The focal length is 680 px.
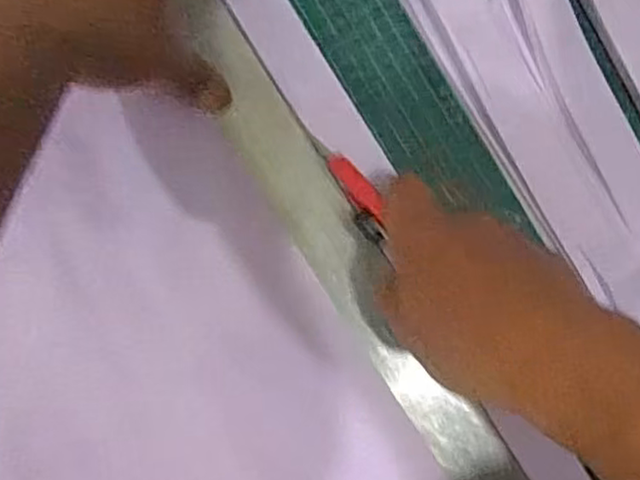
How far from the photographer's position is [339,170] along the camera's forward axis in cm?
35.4

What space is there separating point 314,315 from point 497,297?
12.4 cm

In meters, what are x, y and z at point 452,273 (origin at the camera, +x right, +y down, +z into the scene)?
(0.060, 0.015, 0.294)

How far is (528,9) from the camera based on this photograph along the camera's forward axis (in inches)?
14.13

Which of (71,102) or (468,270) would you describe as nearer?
(468,270)

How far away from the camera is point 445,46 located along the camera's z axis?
1.216ft

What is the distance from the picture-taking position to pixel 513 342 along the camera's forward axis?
26.9 centimetres

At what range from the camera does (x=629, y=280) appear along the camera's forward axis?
0.368m

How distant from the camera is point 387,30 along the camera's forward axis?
386 millimetres

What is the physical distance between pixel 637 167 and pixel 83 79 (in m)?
0.290

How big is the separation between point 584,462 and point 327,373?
0.532 feet

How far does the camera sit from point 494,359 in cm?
27.1

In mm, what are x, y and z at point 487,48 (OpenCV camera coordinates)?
(93, -106, 364)

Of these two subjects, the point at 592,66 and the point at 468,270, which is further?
the point at 592,66

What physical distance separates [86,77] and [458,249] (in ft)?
0.589

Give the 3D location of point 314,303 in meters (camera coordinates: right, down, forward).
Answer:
(-0.001, 0.035, 0.376)

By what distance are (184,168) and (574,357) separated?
22.3 cm

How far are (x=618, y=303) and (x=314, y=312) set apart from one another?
17.3 centimetres

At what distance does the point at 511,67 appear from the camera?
1.199 feet

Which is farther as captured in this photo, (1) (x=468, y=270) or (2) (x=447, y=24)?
(2) (x=447, y=24)

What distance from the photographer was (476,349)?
27.5 cm
